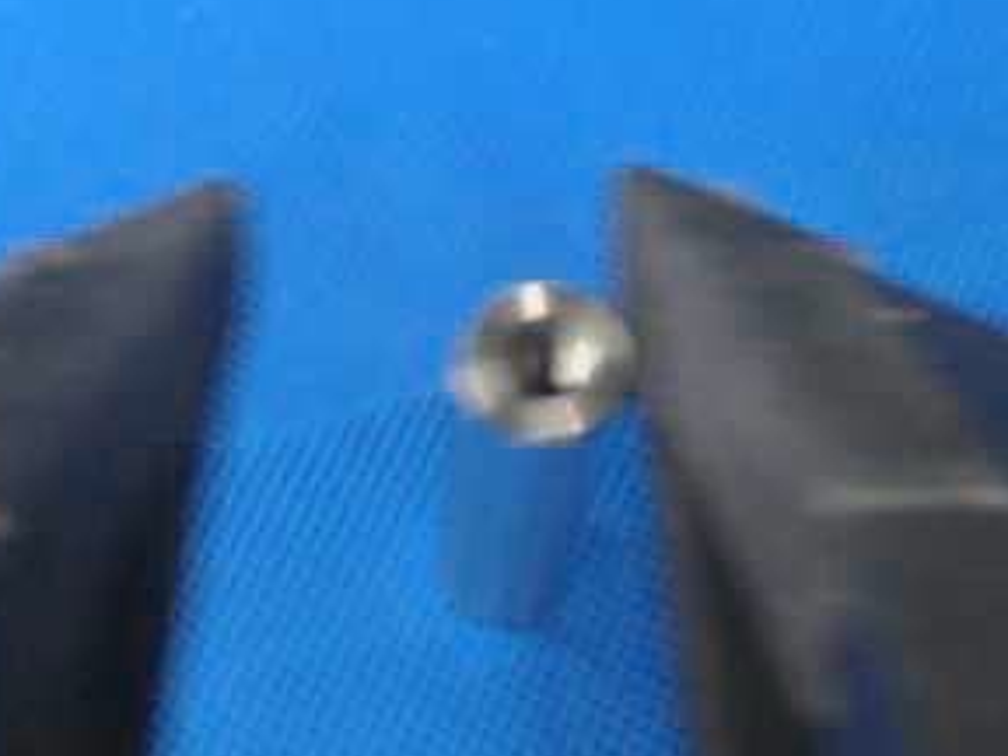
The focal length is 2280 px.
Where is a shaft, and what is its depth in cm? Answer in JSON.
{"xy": [533, 446], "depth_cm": 15.2}
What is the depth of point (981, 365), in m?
0.11
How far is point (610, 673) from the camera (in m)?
0.19
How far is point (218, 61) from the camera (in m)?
0.22
